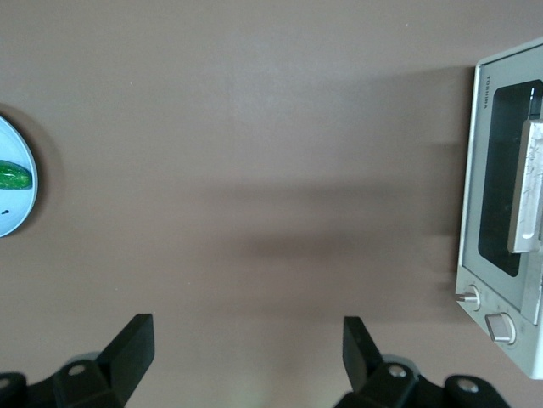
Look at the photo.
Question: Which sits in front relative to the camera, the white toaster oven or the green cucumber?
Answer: the white toaster oven

